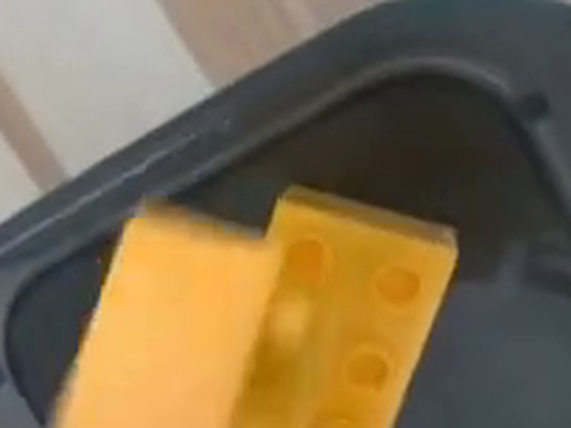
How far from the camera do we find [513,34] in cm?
18.2

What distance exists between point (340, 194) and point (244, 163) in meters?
0.020

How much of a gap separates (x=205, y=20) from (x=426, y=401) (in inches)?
3.59

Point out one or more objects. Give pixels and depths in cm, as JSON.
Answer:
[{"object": "yellow block", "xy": [239, 362], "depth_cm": 12.8}]

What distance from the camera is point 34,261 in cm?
20.2

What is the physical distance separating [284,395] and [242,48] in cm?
8.0

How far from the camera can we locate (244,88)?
19.1cm

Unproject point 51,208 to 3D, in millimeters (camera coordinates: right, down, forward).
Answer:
(-52, -2, 201)

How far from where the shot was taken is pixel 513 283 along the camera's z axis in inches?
7.62

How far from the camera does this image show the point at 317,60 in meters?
0.188

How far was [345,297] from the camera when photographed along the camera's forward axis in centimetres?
14.2

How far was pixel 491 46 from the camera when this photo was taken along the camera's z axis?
184 millimetres

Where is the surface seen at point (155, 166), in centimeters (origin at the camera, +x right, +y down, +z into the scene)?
(-2.8, -1.0, 19.6)

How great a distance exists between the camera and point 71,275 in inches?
7.95

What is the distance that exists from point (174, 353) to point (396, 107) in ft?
0.264
